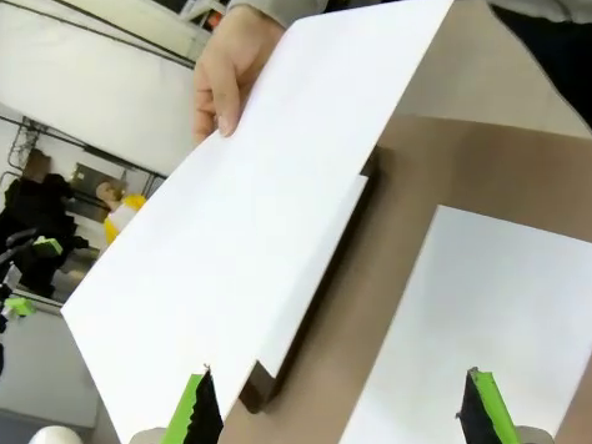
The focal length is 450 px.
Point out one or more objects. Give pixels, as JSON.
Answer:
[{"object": "held sheet", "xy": [247, 223]}]

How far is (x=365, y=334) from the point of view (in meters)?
0.493

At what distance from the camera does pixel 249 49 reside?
33.5 centimetres

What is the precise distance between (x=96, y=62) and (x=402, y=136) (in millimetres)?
3557

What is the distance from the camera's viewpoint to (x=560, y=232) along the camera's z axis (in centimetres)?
35.1

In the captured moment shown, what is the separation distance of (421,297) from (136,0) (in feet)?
13.238

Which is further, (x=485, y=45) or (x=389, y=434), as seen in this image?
(x=485, y=45)

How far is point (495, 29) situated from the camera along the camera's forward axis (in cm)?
166.3

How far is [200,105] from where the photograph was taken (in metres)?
0.354

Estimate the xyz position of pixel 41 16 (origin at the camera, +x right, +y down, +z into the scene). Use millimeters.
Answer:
(-2161, -1733, 3100)

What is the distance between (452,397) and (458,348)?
0.047 meters

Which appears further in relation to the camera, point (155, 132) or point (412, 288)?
point (155, 132)

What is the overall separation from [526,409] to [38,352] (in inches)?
179.69

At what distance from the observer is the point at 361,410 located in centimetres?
45.8

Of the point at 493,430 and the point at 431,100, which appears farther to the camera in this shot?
the point at 431,100

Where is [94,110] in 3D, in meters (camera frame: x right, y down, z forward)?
(-1.701, -0.945, 3.466)

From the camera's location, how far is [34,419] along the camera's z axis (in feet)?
12.275

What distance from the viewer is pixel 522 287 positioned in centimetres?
36.4
